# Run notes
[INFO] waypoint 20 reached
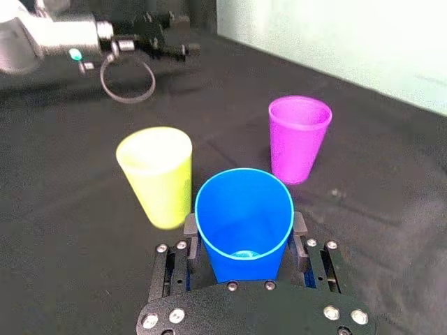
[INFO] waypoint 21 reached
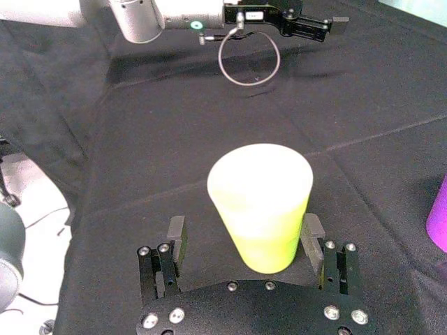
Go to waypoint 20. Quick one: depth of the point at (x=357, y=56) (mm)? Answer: 775
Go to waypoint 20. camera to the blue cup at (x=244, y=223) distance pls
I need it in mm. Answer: 218
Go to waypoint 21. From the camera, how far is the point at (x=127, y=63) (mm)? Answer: 527
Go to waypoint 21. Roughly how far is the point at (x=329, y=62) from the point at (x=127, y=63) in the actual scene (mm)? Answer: 367
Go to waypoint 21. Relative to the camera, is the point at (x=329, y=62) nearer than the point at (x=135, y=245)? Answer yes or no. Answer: no
